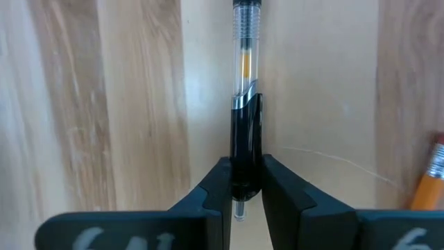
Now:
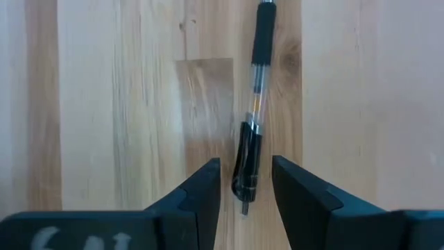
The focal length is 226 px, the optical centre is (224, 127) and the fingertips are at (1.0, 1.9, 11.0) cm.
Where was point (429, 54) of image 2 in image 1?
out of view
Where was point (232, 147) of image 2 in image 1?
[104, 103]
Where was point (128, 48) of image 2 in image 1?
out of view
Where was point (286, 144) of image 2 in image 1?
[166, 93]
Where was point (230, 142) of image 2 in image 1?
[101, 96]
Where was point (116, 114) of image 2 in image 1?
out of view
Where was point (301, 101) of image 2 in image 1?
[181, 36]
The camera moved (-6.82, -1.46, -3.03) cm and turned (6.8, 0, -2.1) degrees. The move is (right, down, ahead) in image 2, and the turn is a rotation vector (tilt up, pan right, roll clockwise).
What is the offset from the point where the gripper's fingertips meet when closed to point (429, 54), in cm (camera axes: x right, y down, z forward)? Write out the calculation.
Match in image 1: out of view, so can't triangulate
Depth by eye ≈ 13.2 cm
Right of the camera = (x − centre x) × depth ÷ focal length = (429 − 224) × 13.2 ÷ 226 = 12.0 cm
Down from the camera = (y − centre y) × depth ÷ focal length = (54 − 127) × 13.2 ÷ 226 = -4.3 cm
From the fingertips = (right, down, depth) − fingertips = (12.0, -4.3, 13.2) − (1.0, 1.9, 11.0) = (11.0, -6.2, 2.2) cm
Is that point where the fingertips would close? no
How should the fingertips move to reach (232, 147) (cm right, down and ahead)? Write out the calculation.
Match in image 1: (104, 103)
Lens distortion: small
With the camera's turn undone = (104, 103) rotated by (-6.8, 0, 2.1) degrees = (105, 126)
Shift in x = 105 − 232 = -127 px
Pixels from centre = 105 − 224 = -119 px
Depth = (focal length × move right − pixels from centre × move ahead) ÷ shift = (226 × (-6.82) − (-119) × (-3.03)) ÷ (-127) = (-1541.32 − 360.57) ÷ (-127) = -1901.89 ÷ (-127) = 15.0 cm
Right of the camera = (x − centre x) × depth ÷ focal length = (232 − 224) × 15.0 ÷ 226 = 0.5 cm
Down from the camera = (y − centre y) × depth ÷ focal length = (147 − 127) × 15.0 ÷ 226 = 1.3 cm
From the fingertips = (right, down, depth) − fingertips = (0.5, 1.3, 15.0) − (1.0, 1.9, 11.0) = (-0.5, -0.6, 4.0) cm
Is that point where the fingertips would close? no
